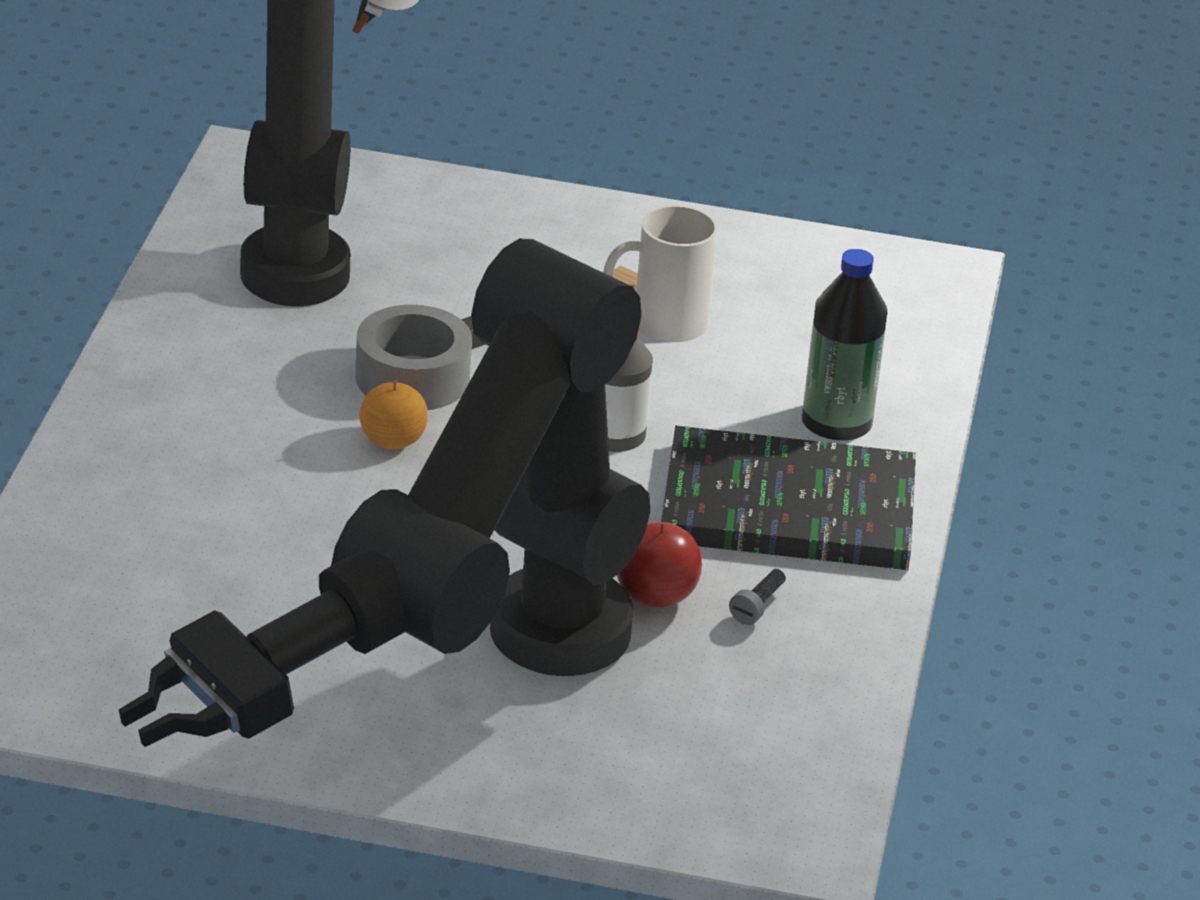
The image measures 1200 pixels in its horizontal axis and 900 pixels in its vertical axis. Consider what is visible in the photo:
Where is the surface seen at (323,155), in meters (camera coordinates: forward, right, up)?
(3.502, -0.264, 0.281)

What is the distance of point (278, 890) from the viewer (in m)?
3.880

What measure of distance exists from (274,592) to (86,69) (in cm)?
217.9

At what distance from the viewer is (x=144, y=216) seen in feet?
16.181

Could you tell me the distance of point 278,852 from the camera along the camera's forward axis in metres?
3.928

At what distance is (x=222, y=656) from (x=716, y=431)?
2.660ft

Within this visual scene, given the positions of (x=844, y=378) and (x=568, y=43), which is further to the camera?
(x=568, y=43)

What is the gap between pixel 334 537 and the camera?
3281 millimetres

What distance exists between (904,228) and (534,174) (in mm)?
517

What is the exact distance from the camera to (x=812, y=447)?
3.406m

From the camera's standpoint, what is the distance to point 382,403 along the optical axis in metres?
3.362

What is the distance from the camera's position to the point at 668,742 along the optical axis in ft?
10.112

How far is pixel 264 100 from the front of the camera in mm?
5199

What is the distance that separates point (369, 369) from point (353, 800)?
573 millimetres

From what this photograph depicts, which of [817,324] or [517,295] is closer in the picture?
[517,295]

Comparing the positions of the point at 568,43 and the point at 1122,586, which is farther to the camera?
the point at 568,43

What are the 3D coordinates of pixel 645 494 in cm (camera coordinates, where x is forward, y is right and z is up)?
(310.0, 3.8, -3.8)

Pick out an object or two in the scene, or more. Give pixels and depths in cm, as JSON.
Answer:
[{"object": "mug", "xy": [673, 271], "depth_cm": 352.3}, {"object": "bottle", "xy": [845, 352], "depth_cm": 339.7}]
